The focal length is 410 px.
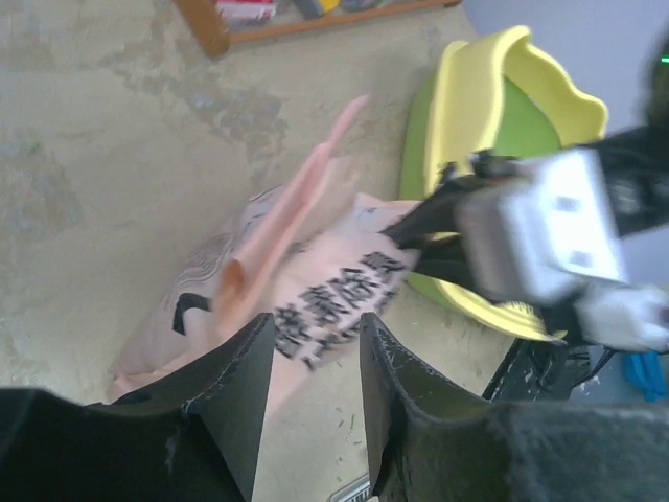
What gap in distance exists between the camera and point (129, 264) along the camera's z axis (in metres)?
0.321

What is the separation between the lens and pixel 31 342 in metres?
0.275

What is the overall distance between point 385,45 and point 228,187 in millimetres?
342

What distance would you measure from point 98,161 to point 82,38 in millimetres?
111

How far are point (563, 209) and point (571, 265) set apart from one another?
19 millimetres

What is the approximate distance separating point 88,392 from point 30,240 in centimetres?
11.7

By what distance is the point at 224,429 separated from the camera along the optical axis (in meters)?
0.082

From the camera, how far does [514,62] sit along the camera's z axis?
1.711ft

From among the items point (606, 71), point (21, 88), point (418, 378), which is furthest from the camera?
point (606, 71)

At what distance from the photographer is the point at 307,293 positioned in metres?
0.216

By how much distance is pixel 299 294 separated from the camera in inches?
8.42

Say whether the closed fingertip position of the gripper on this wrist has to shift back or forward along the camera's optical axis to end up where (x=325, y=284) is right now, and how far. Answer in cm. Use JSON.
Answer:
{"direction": "forward", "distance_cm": 7.5}

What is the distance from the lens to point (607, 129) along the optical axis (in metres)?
0.707

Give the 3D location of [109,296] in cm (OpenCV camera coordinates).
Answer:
(-17.6, 3.2, 30.7)

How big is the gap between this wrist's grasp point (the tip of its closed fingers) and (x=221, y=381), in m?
0.065

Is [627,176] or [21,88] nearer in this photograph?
[627,176]

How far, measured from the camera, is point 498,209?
5.39 inches

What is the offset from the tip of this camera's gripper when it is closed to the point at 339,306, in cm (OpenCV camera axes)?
(0.8, 0.3, 6.9)

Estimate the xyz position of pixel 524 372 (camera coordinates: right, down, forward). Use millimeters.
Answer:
(260, 167, 570)

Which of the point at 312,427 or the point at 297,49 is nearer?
the point at 312,427

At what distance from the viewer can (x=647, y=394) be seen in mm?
726

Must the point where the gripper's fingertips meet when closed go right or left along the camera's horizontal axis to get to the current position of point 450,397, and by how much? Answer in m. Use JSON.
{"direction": "right", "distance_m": 0.030}

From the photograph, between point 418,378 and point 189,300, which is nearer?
point 418,378

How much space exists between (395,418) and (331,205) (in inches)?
7.81

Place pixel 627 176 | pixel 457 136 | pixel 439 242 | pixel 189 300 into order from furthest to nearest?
pixel 457 136 > pixel 439 242 > pixel 189 300 > pixel 627 176

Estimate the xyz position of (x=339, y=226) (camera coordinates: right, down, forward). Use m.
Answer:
(0.000, -0.018, 0.258)

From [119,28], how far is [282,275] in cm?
30.6
